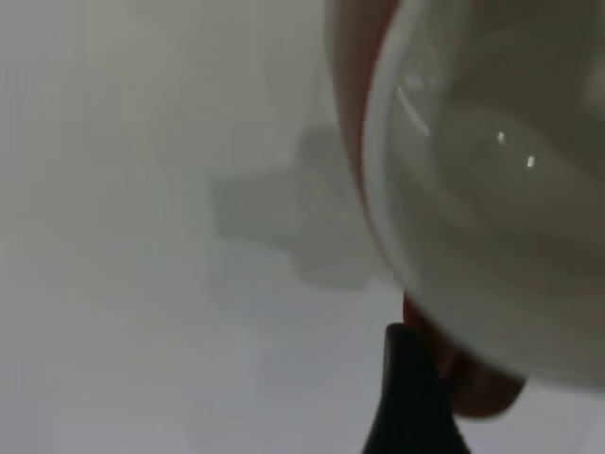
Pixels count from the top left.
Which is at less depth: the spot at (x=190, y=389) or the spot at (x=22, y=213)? The spot at (x=22, y=213) is closer to the camera.
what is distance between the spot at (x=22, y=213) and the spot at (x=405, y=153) Best guess: 14.0cm.
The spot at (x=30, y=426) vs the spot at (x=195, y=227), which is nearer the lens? The spot at (x=195, y=227) is closer.
